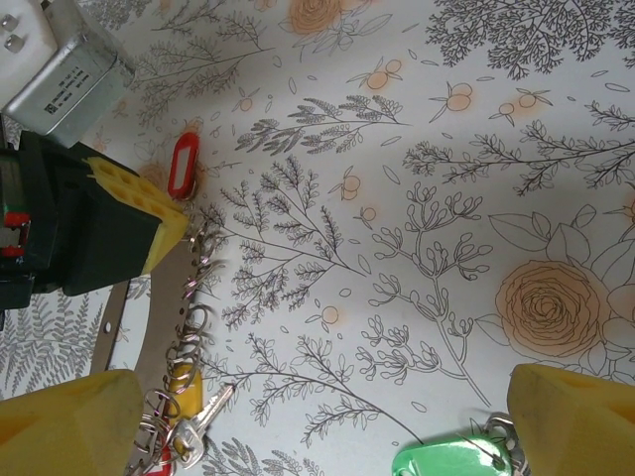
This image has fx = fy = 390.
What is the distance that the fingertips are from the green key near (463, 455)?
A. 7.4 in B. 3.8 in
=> B
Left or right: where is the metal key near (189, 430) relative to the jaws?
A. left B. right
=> A
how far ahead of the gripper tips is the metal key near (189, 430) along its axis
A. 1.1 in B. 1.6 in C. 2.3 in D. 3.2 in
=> D
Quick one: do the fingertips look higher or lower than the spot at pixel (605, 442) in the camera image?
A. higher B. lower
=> A
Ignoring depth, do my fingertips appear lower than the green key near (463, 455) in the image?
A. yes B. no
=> B
